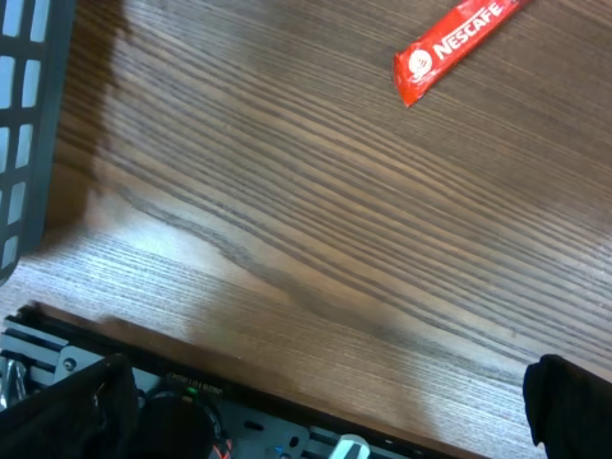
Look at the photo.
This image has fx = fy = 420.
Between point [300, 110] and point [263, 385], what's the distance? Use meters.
They're about 0.226 meters apart.
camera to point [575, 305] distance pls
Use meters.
Point [575, 305] sits about 0.312 meters away.
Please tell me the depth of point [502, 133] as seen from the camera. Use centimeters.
I'd say 28.1 centimeters.
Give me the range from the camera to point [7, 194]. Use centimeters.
Its depth is about 25.2 centimeters.
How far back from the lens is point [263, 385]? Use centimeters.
Estimated at 35.2 centimeters.
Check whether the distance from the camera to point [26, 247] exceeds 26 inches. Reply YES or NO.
NO
